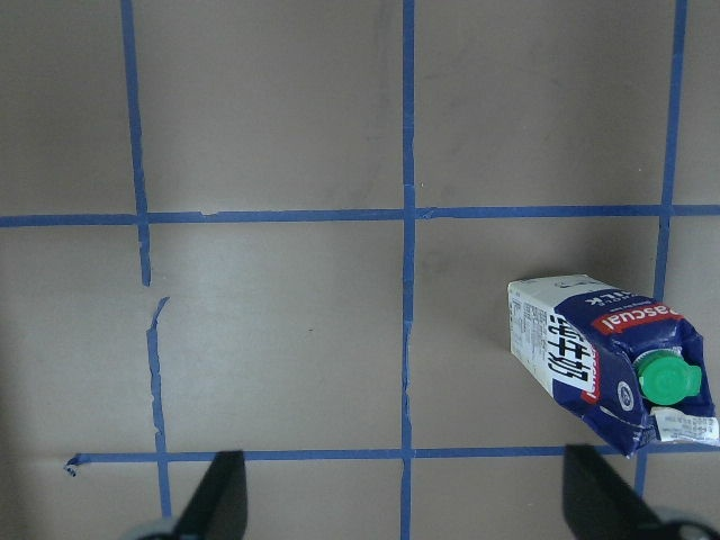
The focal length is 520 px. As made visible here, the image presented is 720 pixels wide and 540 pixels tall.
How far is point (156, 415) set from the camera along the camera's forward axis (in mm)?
516

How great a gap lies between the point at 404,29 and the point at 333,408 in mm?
356

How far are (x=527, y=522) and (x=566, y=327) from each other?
0.275 meters

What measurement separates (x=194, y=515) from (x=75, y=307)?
0.450 meters

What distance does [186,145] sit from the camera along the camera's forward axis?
1.538 feet

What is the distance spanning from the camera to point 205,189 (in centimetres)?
47.6

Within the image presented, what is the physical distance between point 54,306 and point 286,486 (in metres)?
0.286

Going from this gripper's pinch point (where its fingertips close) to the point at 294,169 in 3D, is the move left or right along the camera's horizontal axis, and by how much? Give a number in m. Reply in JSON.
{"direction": "left", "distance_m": 0.073}

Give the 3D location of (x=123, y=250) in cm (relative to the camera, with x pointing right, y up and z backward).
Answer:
(-22.2, 1.8, -48.6)

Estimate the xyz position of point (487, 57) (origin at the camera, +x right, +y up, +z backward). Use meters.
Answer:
(0.109, 0.186, -0.457)

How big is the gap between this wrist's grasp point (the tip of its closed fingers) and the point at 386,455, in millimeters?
387

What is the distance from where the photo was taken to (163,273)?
49.0cm

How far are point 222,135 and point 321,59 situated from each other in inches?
4.34

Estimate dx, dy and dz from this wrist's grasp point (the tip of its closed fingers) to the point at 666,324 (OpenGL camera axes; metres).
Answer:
(0.175, 0.024, -0.161)

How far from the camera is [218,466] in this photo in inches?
5.29

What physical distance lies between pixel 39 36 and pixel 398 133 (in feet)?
1.060

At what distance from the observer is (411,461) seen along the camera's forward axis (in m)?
0.526

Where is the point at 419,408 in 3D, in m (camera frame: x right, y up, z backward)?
(0.056, -0.137, -0.516)

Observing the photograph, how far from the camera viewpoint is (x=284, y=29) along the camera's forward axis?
452 millimetres

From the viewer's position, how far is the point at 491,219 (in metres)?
0.483

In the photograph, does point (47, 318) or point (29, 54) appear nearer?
point (29, 54)

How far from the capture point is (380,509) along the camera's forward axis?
53.5cm

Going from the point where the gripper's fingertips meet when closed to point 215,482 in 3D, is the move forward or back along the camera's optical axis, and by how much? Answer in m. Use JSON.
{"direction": "back", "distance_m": 0.034}

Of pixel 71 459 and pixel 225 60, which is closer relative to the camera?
pixel 225 60
